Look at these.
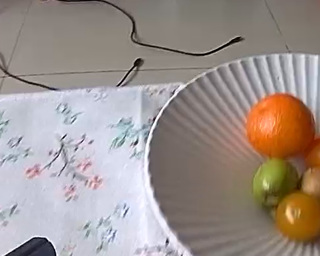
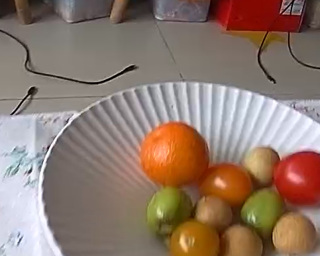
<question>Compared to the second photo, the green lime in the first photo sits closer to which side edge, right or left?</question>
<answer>Right</answer>
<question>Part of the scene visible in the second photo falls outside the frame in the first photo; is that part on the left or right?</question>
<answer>Right</answer>
